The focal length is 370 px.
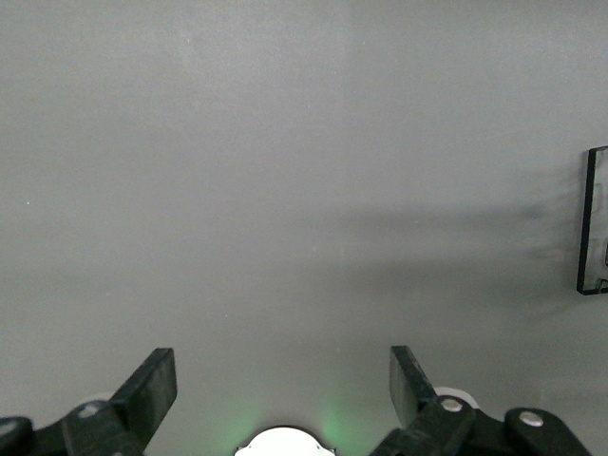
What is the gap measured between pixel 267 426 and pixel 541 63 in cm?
71.5

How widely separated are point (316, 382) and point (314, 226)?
28.1cm

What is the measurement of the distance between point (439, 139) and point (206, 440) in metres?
0.658

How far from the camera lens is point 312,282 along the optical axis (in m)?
0.580

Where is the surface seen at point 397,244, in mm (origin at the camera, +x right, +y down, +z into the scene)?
(137, 19, 559)

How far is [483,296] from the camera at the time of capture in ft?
1.912

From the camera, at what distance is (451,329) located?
601 millimetres

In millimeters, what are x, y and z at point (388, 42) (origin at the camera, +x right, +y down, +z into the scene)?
(105, -247, 476)

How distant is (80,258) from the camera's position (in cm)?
57.2

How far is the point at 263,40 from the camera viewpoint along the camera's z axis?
0.478 m

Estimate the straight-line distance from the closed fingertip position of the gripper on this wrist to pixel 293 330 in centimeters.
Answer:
45.3

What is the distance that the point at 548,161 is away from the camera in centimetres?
51.9

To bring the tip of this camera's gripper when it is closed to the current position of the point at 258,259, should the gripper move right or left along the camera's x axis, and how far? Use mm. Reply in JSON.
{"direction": "left", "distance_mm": 64}

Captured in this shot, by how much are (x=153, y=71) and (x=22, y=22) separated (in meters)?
0.173

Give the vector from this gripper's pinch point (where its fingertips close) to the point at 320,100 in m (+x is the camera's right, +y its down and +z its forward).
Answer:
(0.029, -0.241, 0.334)

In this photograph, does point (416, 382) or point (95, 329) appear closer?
point (416, 382)

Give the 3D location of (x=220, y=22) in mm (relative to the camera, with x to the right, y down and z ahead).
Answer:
(-111, -271, 472)

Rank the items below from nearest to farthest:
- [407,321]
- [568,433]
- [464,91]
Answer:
[568,433], [464,91], [407,321]

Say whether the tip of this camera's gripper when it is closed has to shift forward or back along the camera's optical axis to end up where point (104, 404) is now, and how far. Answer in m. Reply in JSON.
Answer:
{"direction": "back", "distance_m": 0.055}

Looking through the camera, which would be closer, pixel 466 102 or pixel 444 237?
pixel 466 102

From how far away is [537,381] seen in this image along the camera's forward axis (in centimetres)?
62.8

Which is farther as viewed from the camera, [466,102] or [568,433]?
[466,102]

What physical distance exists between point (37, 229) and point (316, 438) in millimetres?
588

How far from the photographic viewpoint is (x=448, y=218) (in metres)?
0.546

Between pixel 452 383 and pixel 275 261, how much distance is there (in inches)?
14.72

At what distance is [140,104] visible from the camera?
0.503m

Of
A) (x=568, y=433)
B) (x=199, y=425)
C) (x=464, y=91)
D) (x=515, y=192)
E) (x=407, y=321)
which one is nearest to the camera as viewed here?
(x=568, y=433)
